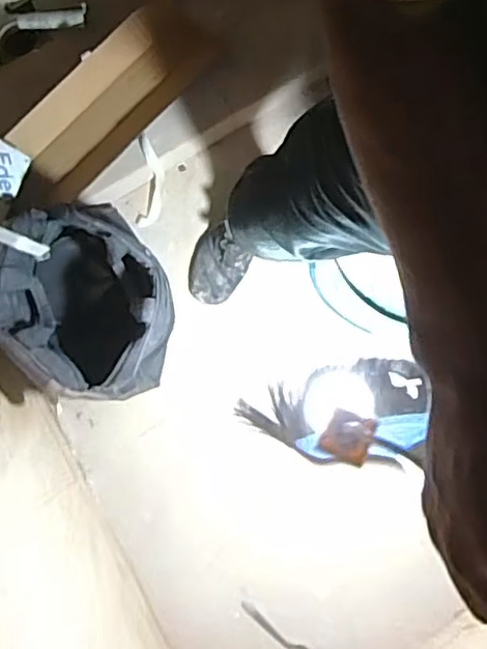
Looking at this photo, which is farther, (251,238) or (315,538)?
(315,538)

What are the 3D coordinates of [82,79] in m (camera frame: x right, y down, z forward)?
(-0.313, -0.471, 1.148)

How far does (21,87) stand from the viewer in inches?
48.31

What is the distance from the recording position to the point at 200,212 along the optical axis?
132.3 centimetres

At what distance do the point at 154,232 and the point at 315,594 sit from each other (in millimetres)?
721

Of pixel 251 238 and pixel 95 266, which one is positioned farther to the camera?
pixel 95 266

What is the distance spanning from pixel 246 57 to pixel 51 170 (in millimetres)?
456

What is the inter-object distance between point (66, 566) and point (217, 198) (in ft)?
2.31

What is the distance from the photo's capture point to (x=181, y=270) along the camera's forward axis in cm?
131.3

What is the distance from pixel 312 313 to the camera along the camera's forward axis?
1.34m

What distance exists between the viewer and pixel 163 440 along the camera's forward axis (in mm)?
1290

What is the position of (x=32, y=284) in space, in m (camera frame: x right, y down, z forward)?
(-0.359, -0.080, 1.112)

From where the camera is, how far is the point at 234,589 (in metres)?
1.30

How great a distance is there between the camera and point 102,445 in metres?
1.28

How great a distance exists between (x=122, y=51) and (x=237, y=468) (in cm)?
82.9

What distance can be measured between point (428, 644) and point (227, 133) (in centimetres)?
98.6

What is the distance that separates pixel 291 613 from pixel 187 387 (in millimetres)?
424

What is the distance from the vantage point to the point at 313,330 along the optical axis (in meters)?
1.33

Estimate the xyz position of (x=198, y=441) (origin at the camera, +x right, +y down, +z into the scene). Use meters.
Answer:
(-0.084, 0.198, 1.302)

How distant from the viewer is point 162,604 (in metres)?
1.28
